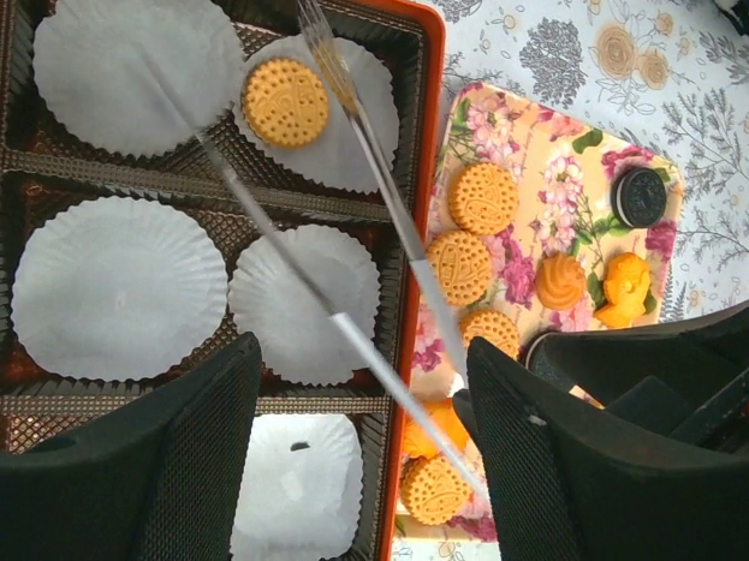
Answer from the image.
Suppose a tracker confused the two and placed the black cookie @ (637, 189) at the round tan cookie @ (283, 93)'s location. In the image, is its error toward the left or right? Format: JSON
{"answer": "left"}
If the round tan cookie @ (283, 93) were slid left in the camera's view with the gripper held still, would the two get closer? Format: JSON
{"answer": "no"}
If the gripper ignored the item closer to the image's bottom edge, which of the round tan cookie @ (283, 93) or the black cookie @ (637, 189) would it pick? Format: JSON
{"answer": "the round tan cookie"}
